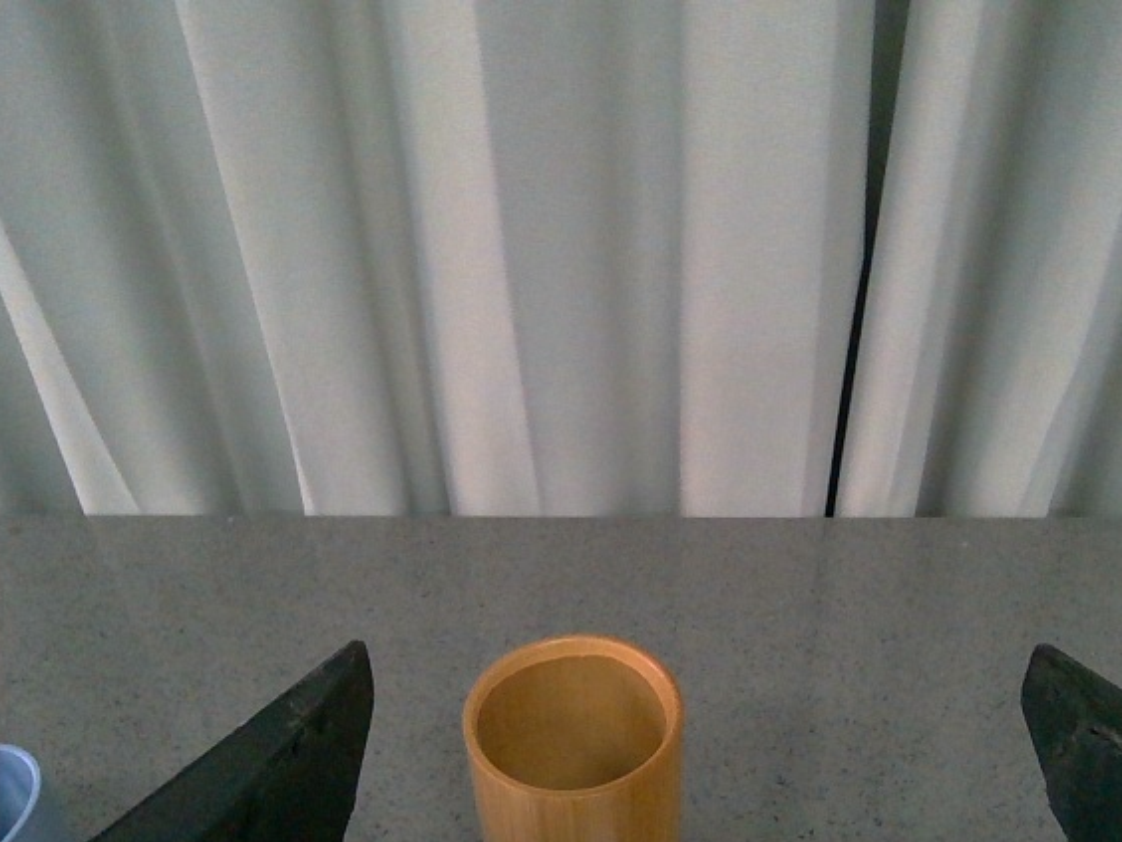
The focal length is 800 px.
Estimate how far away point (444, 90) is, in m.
0.49
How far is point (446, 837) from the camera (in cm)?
39.6
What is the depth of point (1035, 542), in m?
0.63
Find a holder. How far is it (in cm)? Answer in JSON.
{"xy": [573, 795], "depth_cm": 26.3}
